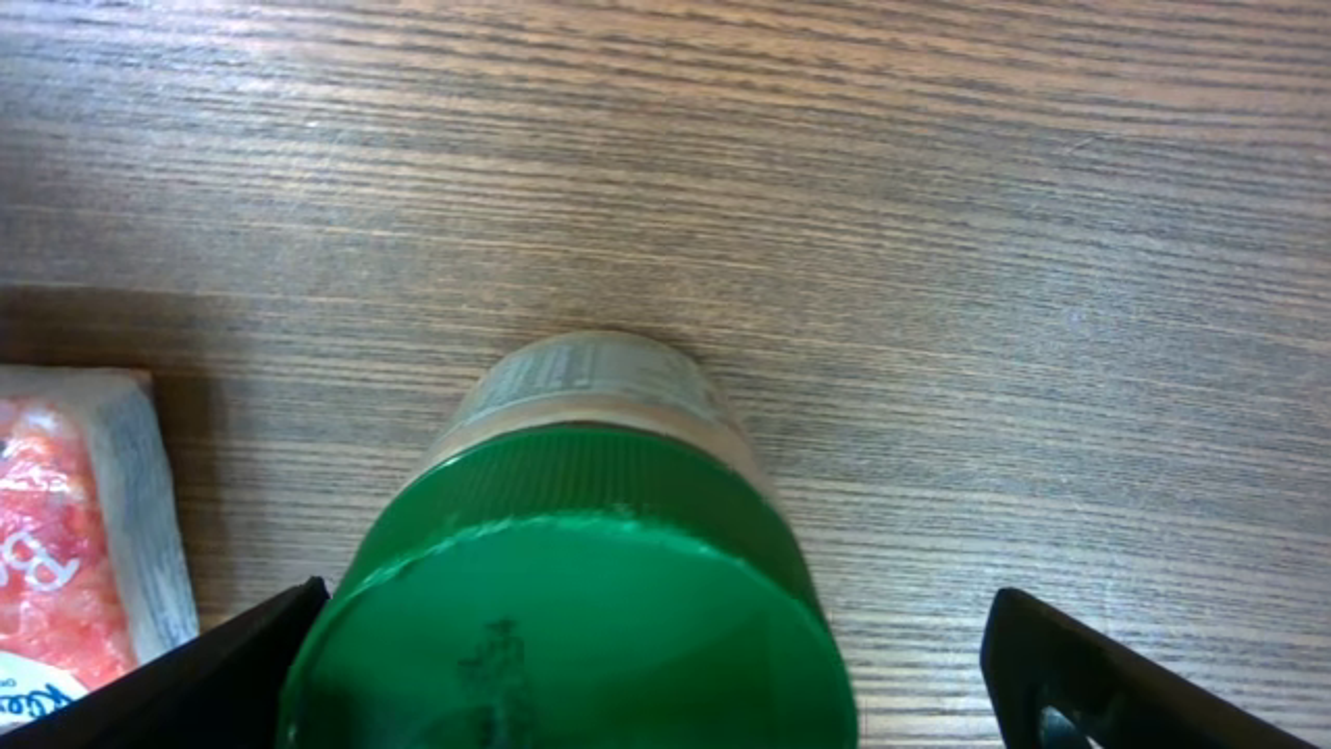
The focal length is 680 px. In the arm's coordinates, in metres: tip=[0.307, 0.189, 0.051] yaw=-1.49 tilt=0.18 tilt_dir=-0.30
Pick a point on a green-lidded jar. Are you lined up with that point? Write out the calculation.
Green-lidded jar: pixel (570, 610)
Spot straight below the gripper: (657, 620)
Gap right in the picture ≈ -0.011 m
Gap up in the picture ≈ 0.017 m
Picture right, in the arm's axes = (cos(yaw), sin(yaw)) = (cos(-1.49), sin(-1.49)) = (0.081, -0.997)
Picture up, in the arm's axes = (-sin(yaw), cos(yaw)) = (0.997, 0.081)
Move = gap right · picture right + gap up · picture up = -0.011 · (0.081, -0.997) + 0.017 · (0.997, 0.081) = (0.016, 0.012) m
Goal = tip + move = (0.307, 0.189) + (0.016, 0.012) = (0.323, 0.201) m
Distance to move = √(0.016² + 0.012²) = 0.02000 m
Lined up (within 0.02 m)? 0.02000 ≥ 0.02, so no
